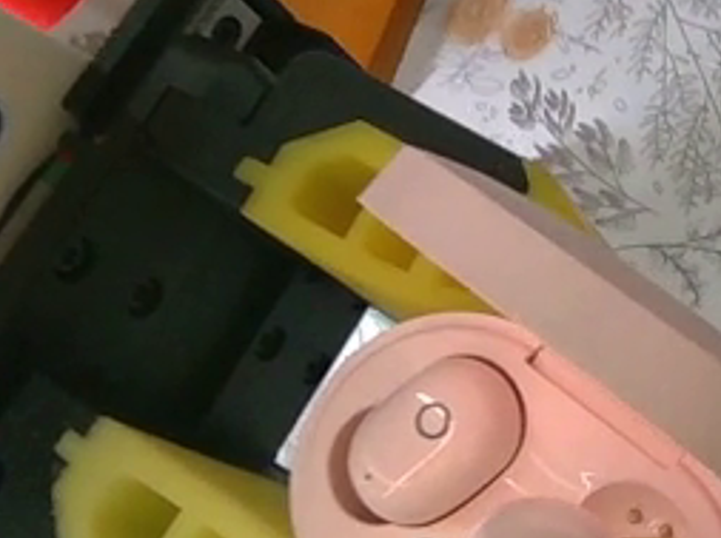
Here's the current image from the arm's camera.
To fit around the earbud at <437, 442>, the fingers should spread 1.5 centimetres.
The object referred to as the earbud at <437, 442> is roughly 2.2 centimetres long.
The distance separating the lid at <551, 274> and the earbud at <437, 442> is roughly 3.8 centimetres.
